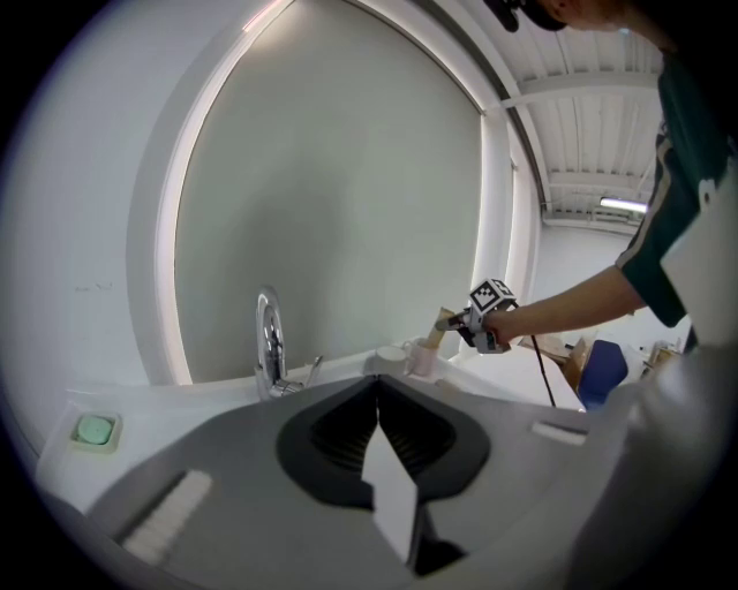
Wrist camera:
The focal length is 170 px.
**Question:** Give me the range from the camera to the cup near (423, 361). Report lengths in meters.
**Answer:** 0.470 m

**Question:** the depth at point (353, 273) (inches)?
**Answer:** 22.4 in

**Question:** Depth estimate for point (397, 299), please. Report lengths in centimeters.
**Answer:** 71.5 cm

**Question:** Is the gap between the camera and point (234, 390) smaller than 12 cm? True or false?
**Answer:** False

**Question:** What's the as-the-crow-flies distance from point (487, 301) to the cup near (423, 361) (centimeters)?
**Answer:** 24.6 cm

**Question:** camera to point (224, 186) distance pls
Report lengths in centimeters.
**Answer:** 30.4 cm

